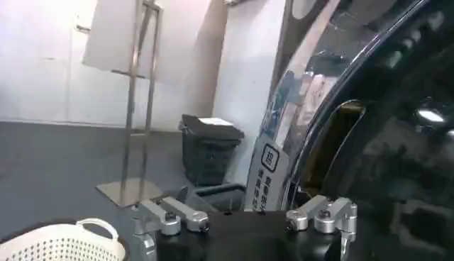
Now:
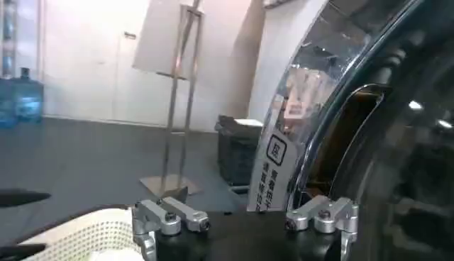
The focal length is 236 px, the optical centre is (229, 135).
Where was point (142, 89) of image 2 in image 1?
[98, 87]
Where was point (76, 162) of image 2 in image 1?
[18, 171]
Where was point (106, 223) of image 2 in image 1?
[53, 240]
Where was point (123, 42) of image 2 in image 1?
[74, 35]
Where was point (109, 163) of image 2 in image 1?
[60, 170]
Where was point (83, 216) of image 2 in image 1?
[21, 236]
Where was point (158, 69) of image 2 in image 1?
[113, 67]
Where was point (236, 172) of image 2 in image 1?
[202, 173]
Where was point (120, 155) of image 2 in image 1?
[73, 160]
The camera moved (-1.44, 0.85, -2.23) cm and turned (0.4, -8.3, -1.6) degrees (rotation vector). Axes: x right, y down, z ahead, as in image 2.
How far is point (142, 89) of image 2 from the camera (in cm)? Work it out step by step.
Match in image 1: (98, 87)
Lens distortion: small
Without the rotation = (98, 87) rotated by (-0.4, 8.3, 1.6) degrees = (141, 89)
Shift in x = 141 - 142 = -1 px, too small to triangulate
Depth by eye ≈ 315.8 cm
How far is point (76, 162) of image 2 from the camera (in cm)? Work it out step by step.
Match in image 1: (18, 171)
Lens distortion: small
Without the rotation = (18, 171) rotated by (-0.4, 8.3, 1.6) degrees = (72, 164)
Shift in x = 72 - 76 = -4 px, too small to triangulate
Depth by eye ≈ 153.5 cm
